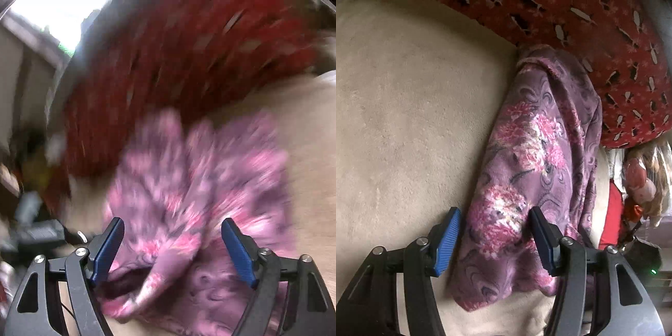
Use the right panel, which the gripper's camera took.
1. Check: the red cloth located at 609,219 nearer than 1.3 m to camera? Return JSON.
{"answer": true}
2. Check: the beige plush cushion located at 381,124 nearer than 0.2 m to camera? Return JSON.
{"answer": true}
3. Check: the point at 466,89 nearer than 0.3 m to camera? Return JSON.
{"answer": true}
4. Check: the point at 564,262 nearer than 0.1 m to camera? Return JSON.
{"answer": true}
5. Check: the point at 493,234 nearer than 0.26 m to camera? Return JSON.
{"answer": true}
